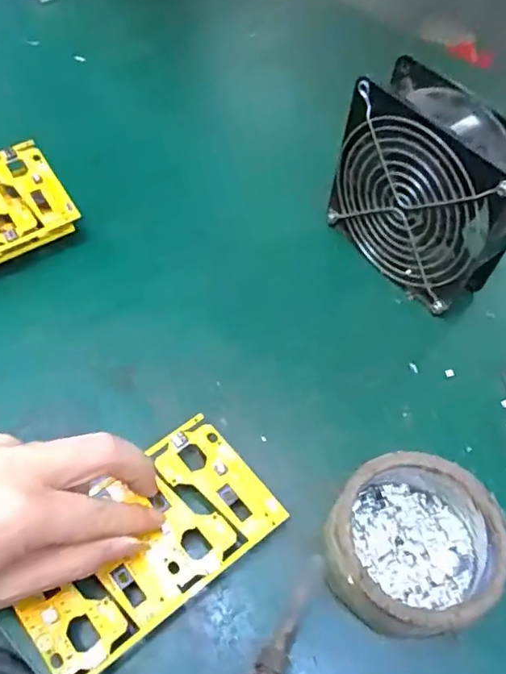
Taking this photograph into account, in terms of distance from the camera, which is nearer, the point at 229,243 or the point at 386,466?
the point at 386,466

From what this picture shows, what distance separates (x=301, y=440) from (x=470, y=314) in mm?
160

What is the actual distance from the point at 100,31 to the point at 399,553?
54.2 centimetres

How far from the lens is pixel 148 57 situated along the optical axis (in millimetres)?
555

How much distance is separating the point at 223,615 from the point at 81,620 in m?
0.07

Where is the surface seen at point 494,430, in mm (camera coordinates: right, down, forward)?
(149, 60, 364)

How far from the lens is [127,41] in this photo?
567mm

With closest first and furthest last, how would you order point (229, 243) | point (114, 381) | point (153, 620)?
1. point (153, 620)
2. point (114, 381)
3. point (229, 243)

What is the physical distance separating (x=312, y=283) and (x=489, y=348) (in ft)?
0.43

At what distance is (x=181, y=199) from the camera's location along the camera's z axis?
0.49 metres

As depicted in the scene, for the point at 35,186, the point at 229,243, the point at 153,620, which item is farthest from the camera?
the point at 229,243

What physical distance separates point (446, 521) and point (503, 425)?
0.08 m

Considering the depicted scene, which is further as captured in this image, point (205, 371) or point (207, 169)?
point (207, 169)

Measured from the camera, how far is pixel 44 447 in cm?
25.2

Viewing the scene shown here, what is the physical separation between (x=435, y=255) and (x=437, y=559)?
18.7cm

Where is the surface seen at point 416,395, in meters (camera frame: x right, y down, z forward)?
(0.104, 0.040, 0.376)

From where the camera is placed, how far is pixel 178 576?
287 mm

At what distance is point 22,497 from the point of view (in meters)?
0.23

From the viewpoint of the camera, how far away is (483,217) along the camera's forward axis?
1.128 feet

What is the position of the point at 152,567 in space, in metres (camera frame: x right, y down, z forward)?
(-0.053, 0.122, 0.288)

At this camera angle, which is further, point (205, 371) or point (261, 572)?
point (205, 371)

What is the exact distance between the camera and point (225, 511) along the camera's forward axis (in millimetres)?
308

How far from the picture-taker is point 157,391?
1.201 feet
